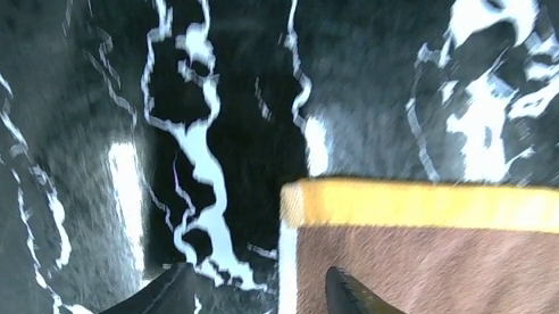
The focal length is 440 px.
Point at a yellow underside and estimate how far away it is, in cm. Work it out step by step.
Position in the image: (335, 201)
Edges: (454, 226), (455, 185)
Apparent span = √((455 - 454)² + (226 - 185)²) = 41 px
Real span ≈ 1.5 cm
Depth = focal length · real span / apparent span = 440 · 1.5 / 41 = 16.1 cm
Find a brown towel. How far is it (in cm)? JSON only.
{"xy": [515, 272], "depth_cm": 17.2}
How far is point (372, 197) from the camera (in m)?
0.16
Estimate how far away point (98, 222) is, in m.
0.15
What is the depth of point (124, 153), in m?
0.14
